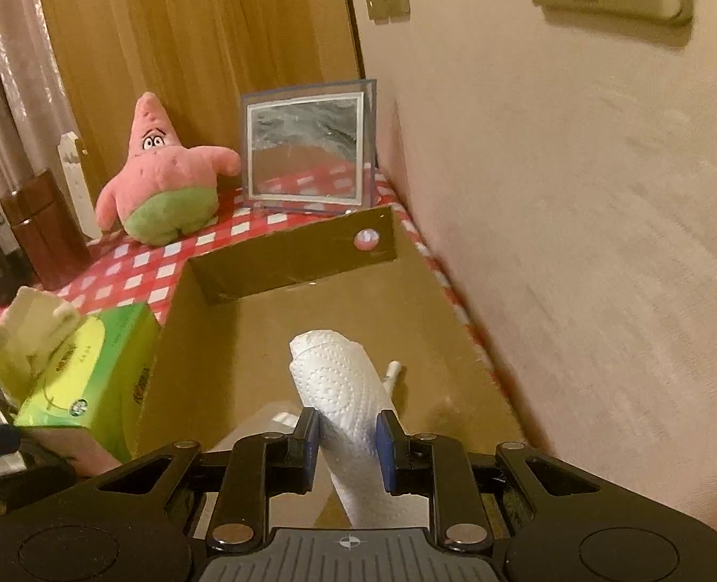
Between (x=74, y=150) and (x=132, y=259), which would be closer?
(x=132, y=259)

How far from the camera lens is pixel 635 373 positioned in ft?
0.438

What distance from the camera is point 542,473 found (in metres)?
0.083

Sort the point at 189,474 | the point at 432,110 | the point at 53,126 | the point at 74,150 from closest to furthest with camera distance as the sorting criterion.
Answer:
1. the point at 189,474
2. the point at 432,110
3. the point at 74,150
4. the point at 53,126

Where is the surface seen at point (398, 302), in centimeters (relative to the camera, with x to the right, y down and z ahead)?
(3.8, 1.1, 37.4)

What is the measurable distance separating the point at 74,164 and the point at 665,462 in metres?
1.454

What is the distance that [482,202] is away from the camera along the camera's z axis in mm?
278

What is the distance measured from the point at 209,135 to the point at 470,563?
0.708m

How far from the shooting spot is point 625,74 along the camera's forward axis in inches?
3.96

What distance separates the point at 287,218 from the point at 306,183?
0.059 meters

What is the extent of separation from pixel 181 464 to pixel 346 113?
18.24 inches

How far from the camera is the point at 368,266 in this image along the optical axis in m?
0.424

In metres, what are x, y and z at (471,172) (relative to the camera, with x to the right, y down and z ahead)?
(0.084, -0.090, 0.281)

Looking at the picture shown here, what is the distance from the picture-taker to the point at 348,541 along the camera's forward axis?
5.7cm

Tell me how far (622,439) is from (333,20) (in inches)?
26.24

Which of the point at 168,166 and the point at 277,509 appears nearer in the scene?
the point at 277,509

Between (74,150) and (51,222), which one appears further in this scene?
(74,150)

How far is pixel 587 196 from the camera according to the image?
0.489ft

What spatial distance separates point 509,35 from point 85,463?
403 mm

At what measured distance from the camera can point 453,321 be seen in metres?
0.267

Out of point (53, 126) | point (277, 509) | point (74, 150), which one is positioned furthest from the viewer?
point (53, 126)

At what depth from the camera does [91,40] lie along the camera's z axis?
460 millimetres

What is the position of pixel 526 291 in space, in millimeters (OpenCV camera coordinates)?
(105, -1, 234)
